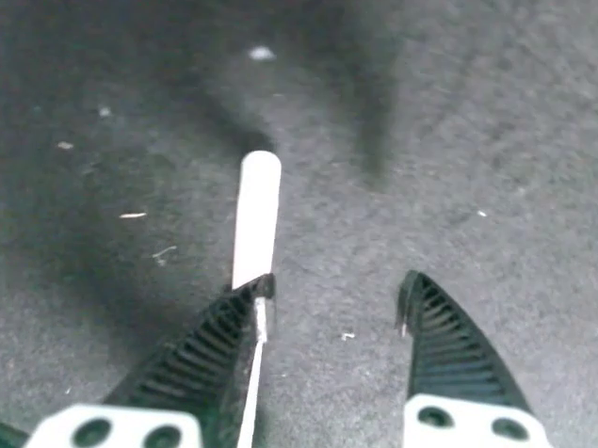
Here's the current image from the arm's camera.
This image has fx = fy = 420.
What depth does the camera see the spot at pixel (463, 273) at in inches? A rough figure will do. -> roughly 7in
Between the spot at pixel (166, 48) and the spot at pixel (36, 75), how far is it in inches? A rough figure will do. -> roughly 2in
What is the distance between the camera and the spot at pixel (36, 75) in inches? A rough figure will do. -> roughly 6in
